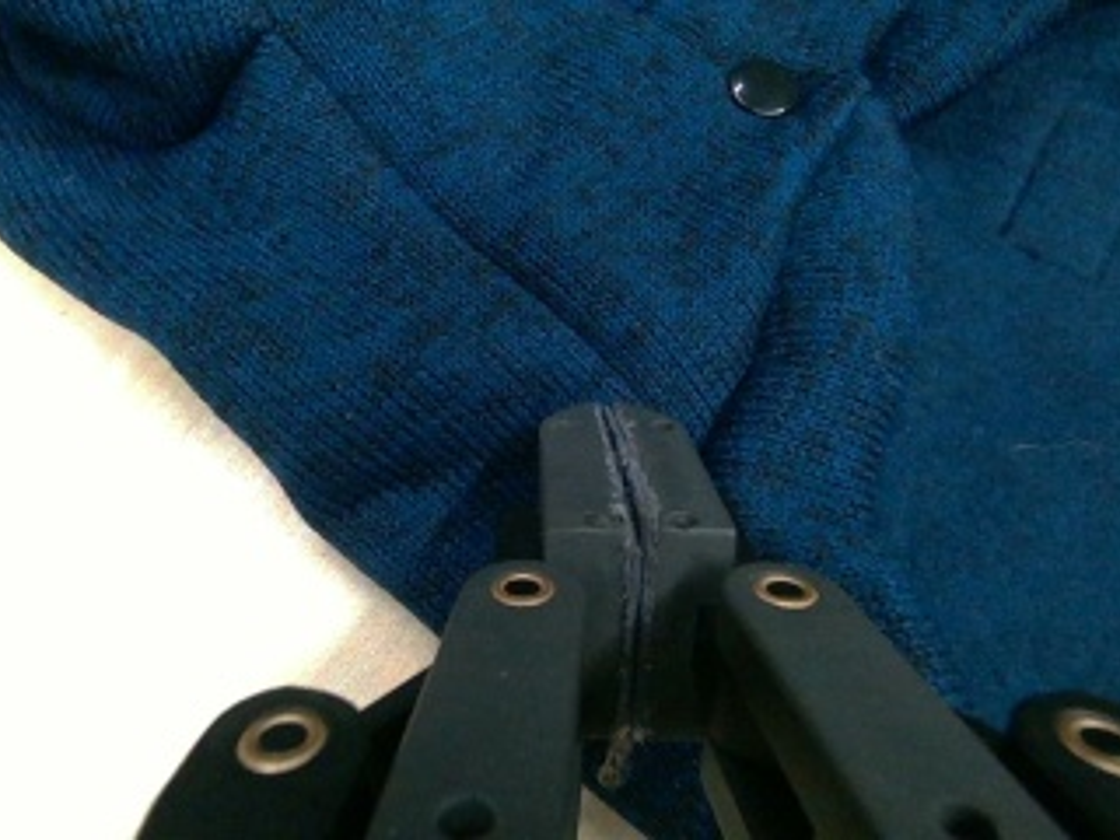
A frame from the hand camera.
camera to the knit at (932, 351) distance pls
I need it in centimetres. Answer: 11.8
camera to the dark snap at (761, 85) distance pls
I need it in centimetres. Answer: 13.4
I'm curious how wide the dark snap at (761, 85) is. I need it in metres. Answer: 0.013
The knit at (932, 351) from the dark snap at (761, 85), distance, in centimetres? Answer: 5.5
